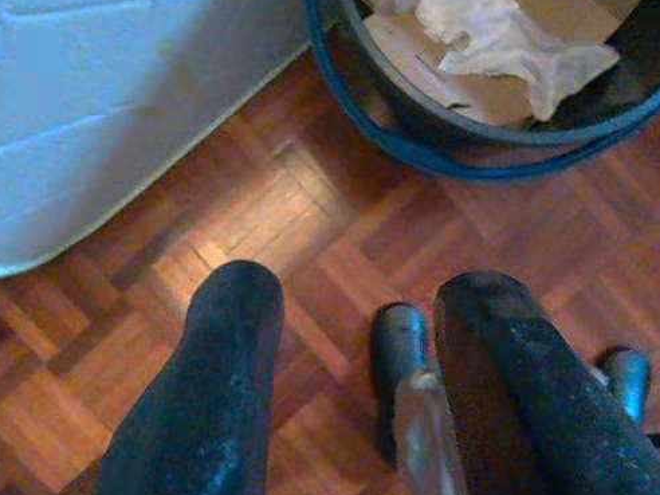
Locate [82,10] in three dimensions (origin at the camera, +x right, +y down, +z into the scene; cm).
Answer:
(-14.7, -14.1, 32.3)

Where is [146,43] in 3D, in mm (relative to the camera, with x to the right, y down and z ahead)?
(-135, -150, 402)

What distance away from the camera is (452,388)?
9.5 centimetres

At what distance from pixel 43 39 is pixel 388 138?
0.946 ft

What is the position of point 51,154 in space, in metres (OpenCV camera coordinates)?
(-0.227, -0.075, 0.440)

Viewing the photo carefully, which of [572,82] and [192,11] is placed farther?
[572,82]

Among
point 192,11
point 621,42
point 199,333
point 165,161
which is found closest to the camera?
point 199,333

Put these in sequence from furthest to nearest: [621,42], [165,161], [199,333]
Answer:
[165,161], [621,42], [199,333]

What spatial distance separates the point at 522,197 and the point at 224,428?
66.7 cm

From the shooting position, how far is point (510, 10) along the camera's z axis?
0.514 meters

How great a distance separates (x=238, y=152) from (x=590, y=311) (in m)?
0.476

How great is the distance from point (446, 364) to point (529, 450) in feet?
0.122

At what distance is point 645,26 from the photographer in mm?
460

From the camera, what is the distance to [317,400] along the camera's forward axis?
0.660 meters

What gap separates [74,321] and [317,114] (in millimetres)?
393

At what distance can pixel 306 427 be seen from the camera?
65.7 cm

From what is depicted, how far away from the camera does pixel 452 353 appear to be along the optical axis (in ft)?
0.310

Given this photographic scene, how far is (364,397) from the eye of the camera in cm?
66.0

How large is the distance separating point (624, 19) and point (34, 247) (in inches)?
23.78

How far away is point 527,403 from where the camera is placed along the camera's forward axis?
0.213ft

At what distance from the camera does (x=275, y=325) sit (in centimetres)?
9.1

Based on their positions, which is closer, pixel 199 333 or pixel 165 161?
pixel 199 333

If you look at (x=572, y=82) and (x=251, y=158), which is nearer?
(x=572, y=82)
